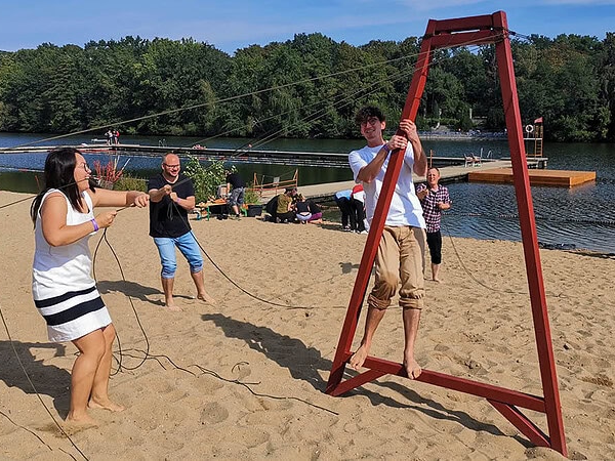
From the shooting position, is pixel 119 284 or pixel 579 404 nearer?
pixel 579 404

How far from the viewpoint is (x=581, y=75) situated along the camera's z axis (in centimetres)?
7018

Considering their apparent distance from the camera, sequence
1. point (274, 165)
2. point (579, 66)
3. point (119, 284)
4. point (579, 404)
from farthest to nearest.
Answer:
point (579, 66), point (274, 165), point (119, 284), point (579, 404)

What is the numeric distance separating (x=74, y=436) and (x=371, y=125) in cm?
282

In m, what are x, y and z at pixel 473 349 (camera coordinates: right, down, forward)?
(1.49, 1.07, 5.57)

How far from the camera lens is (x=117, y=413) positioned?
4.21 meters

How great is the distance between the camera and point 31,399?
14.7 feet

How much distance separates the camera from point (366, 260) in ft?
14.1

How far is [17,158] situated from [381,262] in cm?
5203

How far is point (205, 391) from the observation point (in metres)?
4.57

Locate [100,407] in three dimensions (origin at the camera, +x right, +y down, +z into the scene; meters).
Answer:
(-1.36, 1.17, 4.25)

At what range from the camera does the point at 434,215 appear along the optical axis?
28.9ft

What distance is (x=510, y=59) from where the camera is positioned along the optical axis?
12.2 ft

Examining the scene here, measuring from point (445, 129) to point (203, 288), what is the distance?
74.4m

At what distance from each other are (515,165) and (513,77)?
54 centimetres

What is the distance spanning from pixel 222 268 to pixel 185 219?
2685 mm

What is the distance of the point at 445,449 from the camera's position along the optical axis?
3.72 m

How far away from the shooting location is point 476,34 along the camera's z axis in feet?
13.0

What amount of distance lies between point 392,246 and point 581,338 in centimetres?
280

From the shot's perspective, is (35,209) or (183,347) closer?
(35,209)

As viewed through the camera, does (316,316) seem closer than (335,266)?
Yes

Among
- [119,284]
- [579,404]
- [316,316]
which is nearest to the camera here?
[579,404]

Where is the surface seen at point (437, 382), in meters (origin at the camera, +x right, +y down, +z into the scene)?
(0.88, 1.03, 4.21)
